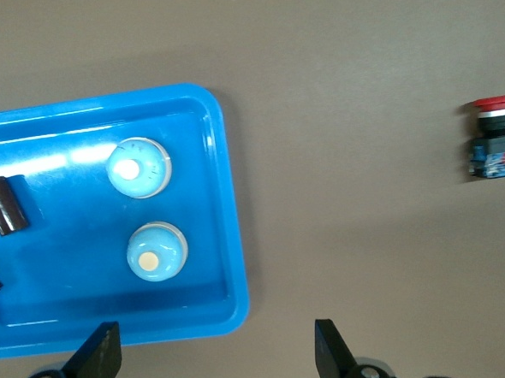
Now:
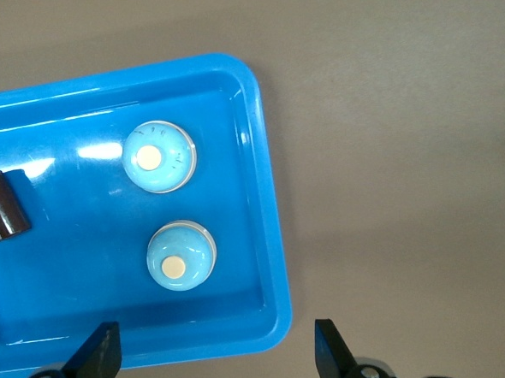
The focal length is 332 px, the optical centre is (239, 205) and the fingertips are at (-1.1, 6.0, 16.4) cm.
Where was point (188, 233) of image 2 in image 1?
[162, 233]
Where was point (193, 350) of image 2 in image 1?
[168, 332]
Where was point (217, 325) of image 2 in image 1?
[188, 311]
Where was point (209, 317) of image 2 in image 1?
[181, 305]
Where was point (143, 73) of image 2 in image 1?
[125, 99]
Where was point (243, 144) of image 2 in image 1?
[210, 158]
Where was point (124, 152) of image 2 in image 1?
[109, 163]
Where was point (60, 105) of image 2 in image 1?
[56, 122]
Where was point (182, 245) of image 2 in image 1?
[156, 243]
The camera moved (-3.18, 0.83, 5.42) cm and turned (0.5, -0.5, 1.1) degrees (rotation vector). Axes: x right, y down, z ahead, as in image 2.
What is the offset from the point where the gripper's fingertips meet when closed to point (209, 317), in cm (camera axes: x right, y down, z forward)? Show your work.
Match in image 1: (181, 305)
Lens distortion: small
Corrected for the turn = (181, 305) rotated by (-0.5, 0.5, -1.1) degrees = (186, 309)
Shift in x = 186 - 209 = -23 px
Pixels from centre = 186 - 239 = -53 px
Depth = (focal length × move right - pixels from centre × move ahead) / shift = (332 × (-3.18) - (-53) × 5.42) / (-23) = (-1055.76 - (-287.26)) / (-23) = -768.5 / (-23) = 33.4 cm
Right of the camera = (x - centre x) × depth / focal length = (209 - 239) × 33.4 / 332 = -3.0 cm
Down from the camera = (y - centre y) × depth / focal length = (317 - 205) × 33.4 / 332 = 11.3 cm
From the fingertips = (right, down, depth) - fingertips = (-3.0, 11.3, 33.4) - (-1.1, 6.0, 16.4) = (-1.9, 5.3, 17.0) cm
Would the fingertips close on that exact spot? no
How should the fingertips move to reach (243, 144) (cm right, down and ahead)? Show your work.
Match in image 1: (210, 158)
Lens distortion: small
Corrected for the turn = (210, 158) rotated by (-0.5, 0.5, -1.1) degrees = (212, 162)
Shift in x = 212 - 243 = -31 px
Pixels from centre = 212 - 239 = -27 px
Depth = (focal length × move right - pixels from centre × move ahead) / shift = (332 × (-3.18) - (-27) × 5.42) / (-31) = (-1055.76 - (-146.34)) / (-31) = -909.42 / (-31) = 29.3 cm
Right of the camera = (x - centre x) × depth / focal length = (243 - 239) × 29.3 / 332 = 0.4 cm
Down from the camera = (y - centre y) × depth / focal length = (144 - 205) × 29.3 / 332 = -5.4 cm
From the fingertips = (right, down, depth) - fingertips = (0.4, -5.4, 29.3) - (-1.1, 6.0, 16.4) = (1.5, -11.4, 12.9) cm
Would the fingertips close on that exact spot? no
